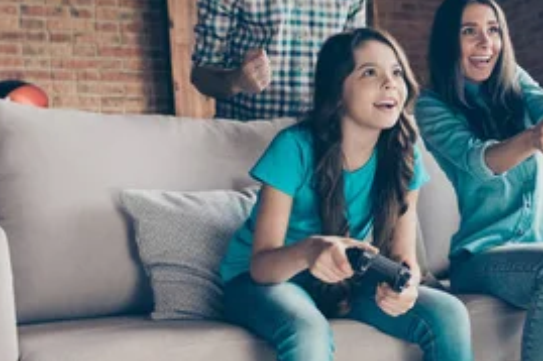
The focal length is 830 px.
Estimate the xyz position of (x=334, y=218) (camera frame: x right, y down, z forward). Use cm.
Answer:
(12, 7, 161)

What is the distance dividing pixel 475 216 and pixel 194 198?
2.09 ft

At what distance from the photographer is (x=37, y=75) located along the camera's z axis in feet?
15.4

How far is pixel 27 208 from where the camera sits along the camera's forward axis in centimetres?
186

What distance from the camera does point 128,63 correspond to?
4.85m

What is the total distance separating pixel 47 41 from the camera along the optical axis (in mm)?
4735

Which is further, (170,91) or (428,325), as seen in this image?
(170,91)

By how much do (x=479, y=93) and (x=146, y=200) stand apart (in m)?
0.80

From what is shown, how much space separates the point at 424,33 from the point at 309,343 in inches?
173

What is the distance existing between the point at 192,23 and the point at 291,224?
3.34 m

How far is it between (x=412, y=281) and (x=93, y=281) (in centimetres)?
74

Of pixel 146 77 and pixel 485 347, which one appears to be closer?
pixel 485 347

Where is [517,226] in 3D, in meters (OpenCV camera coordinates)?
(0.56, 0.11, 1.85)

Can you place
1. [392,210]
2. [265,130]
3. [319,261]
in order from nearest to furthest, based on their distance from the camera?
[319,261] < [392,210] < [265,130]

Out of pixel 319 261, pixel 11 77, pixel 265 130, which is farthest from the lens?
pixel 11 77

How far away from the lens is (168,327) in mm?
1582

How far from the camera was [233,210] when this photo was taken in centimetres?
187

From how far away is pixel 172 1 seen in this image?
4.79 metres

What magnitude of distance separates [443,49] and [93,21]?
3.25 metres

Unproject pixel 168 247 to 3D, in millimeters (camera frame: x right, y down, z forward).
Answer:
(-210, 140, 1783)

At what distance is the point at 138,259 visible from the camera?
1898 millimetres

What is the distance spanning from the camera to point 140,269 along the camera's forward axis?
1.90 m

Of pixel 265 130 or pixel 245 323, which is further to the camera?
pixel 265 130
